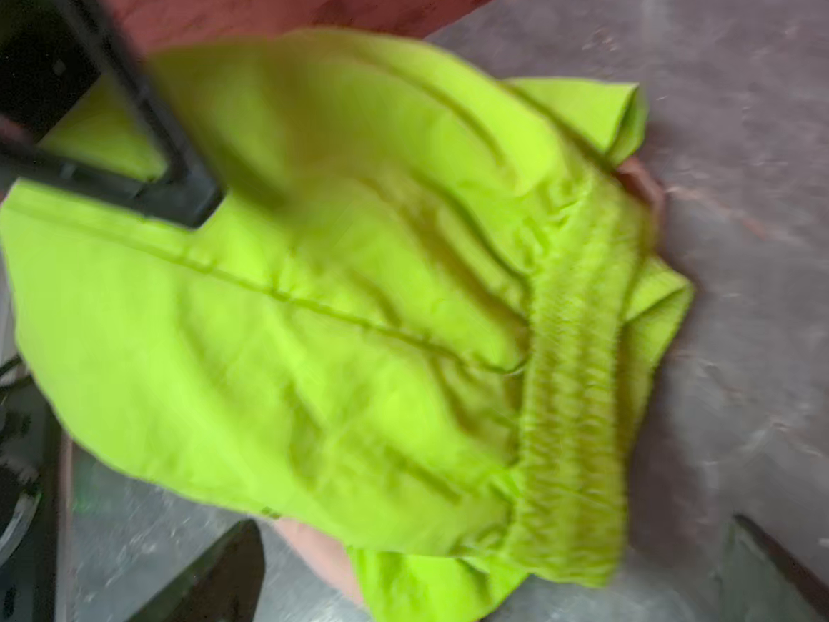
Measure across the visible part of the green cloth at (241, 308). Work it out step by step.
True size ≈ 28.1 cm
Edge pixels: (5, 259), (647, 392)
Size in pixels = sqrt((647 - 5)^2 + (392 - 259)^2) = 656 px
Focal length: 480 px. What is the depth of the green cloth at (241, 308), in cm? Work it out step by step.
Depth = focal length * true size / size in pixels = 480 * 28.1 / 656 = 20.6 cm
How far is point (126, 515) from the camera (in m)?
0.293
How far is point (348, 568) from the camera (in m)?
0.235
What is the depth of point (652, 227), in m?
0.288
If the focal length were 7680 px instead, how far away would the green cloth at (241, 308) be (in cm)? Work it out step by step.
Depth = focal length * true size / size in pixels = 7680 * 28.1 / 656 = 329.0 cm
